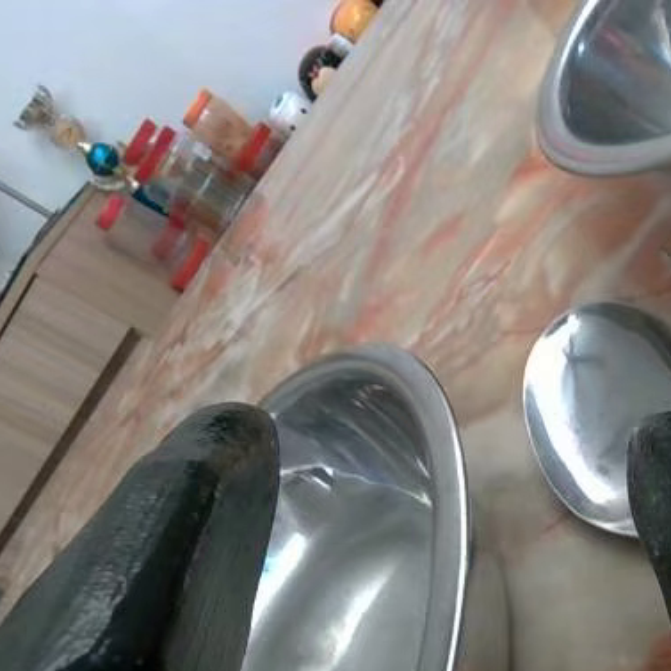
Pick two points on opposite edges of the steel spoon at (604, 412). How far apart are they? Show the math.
True size ≈ 4.2 cm
Edges: (550, 487), (667, 327)
Size in pixels = √((667 - 550)² + (487 - 327)²) = 198 px
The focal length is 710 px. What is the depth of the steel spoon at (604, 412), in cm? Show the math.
Depth = focal length × true size / size in pixels = 710 × 4.2 / 198 = 15.1 cm
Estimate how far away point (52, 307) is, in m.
1.09
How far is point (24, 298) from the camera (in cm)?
107.3
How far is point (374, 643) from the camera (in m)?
0.19
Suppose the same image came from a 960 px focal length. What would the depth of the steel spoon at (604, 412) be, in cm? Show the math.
Depth = focal length × true size / size in pixels = 960 × 4.2 / 198 = 20.4 cm
